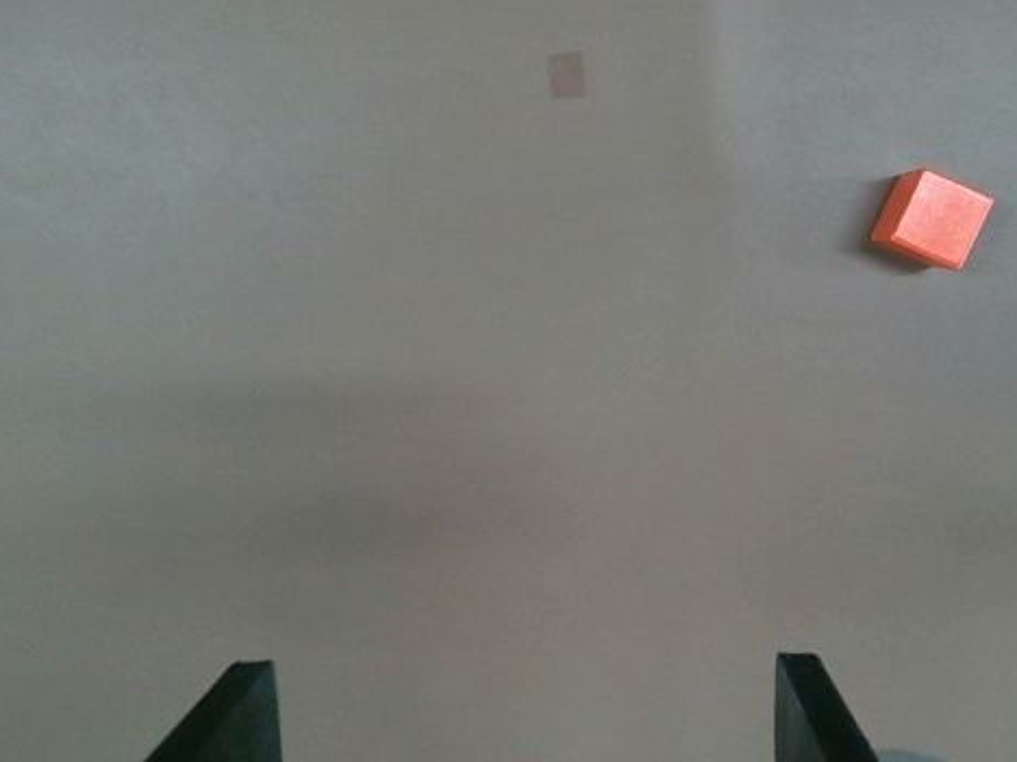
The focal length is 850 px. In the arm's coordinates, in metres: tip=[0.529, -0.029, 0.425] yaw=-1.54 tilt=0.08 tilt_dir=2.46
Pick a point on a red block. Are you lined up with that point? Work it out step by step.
Red block: pixel (933, 216)
Spot straight below the gripper: (603, 351)
Offset right in the picture ≈ 0.209 m
Offset up in the picture ≈ 0.090 m
Picture right, in the arm's axes = (cos(yaw), sin(yaw)) = (cos(-1.54), sin(-1.54)) = (0.031, -1.000)
Picture up, in the arm's axes = (-sin(yaw), cos(yaw)) = (1.000, 0.031)
Move = offset right * picture right + offset up * picture up = 0.209 * (0.031, -1.000) + 0.090 * (1.000, 0.031) = (0.096, -0.206) m
Goal = tip + move = (0.529, -0.029) + (0.096, -0.206) = (0.625, -0.235) m
Distance to move = sqrt(0.096^2 + (-0.206)^2) = 0.227 m
Lined up (within 0.02 m)? 0.227 >= 0.02, so no
